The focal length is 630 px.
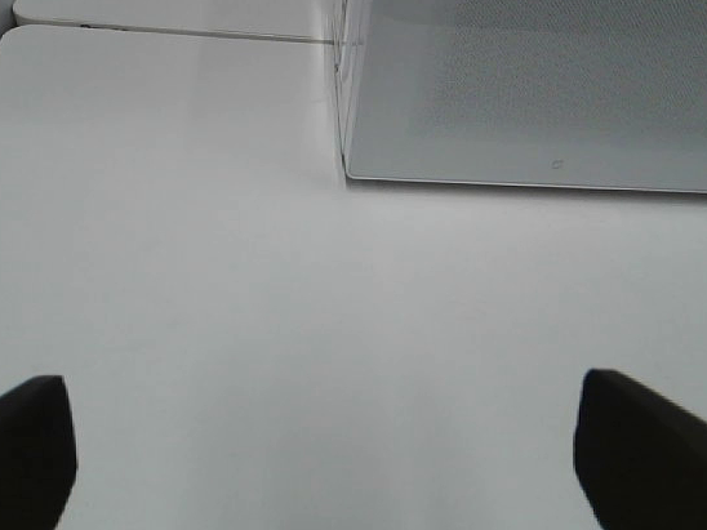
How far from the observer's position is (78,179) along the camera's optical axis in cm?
50.4

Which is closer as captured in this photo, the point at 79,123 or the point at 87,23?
the point at 79,123

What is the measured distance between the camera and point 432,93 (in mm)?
446

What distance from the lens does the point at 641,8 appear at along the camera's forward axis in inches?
15.90

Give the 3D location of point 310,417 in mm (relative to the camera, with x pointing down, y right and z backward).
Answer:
(91, -26, -382)

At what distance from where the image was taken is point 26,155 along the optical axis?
51.8cm

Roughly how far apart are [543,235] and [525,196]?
4.4 centimetres

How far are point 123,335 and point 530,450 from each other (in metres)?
0.26

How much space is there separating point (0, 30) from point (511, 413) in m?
0.62

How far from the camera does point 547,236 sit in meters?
0.50

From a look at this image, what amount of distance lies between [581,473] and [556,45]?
361 millimetres

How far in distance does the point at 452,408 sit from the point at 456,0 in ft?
0.82

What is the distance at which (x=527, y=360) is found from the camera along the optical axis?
419 mm

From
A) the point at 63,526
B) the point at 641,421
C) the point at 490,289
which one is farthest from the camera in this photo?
the point at 490,289

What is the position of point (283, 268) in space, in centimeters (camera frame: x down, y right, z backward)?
(0.3, -5.1, -45.9)

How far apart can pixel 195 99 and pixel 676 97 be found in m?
0.40

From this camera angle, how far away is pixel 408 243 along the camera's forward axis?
481 mm

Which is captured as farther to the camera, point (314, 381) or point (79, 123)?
point (79, 123)

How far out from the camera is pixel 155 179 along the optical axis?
511 mm

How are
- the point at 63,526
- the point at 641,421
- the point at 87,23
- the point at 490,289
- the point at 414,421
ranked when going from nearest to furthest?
the point at 641,421
the point at 63,526
the point at 414,421
the point at 490,289
the point at 87,23

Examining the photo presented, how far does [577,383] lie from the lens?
1.345ft

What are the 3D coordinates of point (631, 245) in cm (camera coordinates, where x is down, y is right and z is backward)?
(-1.5, 21.0, -49.4)

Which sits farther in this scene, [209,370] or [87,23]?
[87,23]
